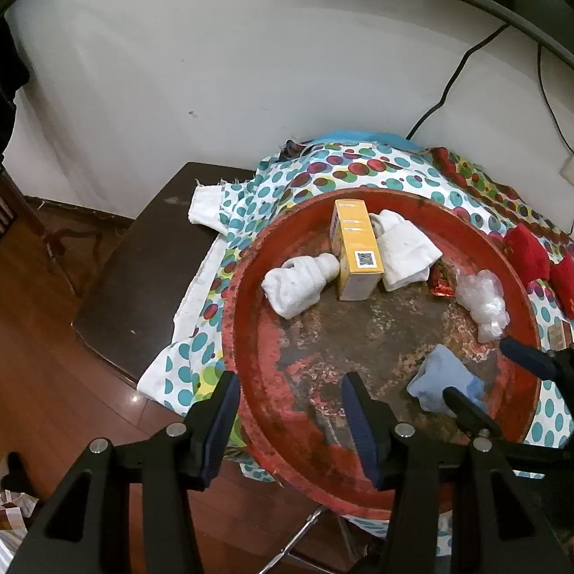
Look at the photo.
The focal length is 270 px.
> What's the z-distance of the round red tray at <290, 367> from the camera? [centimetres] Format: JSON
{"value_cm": 22.7}
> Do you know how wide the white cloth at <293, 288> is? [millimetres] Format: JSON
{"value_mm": 43}
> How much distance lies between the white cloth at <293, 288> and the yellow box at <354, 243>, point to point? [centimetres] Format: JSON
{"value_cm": 6.6}
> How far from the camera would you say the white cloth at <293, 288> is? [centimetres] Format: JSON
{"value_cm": 21.4}
